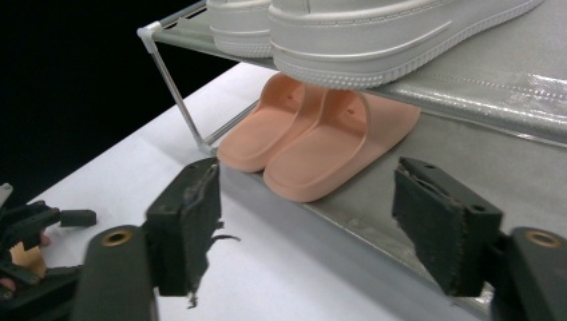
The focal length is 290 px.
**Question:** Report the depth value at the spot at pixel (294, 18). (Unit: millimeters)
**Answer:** 139 mm.

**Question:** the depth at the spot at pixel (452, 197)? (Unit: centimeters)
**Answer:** 7.6 cm.

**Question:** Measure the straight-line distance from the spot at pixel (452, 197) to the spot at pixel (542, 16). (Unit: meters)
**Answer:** 0.193 m.

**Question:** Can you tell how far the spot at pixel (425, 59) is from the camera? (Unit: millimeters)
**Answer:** 159 mm.

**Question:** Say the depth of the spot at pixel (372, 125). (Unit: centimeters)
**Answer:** 33.9 cm.

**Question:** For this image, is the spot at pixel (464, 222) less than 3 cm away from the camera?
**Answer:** No.

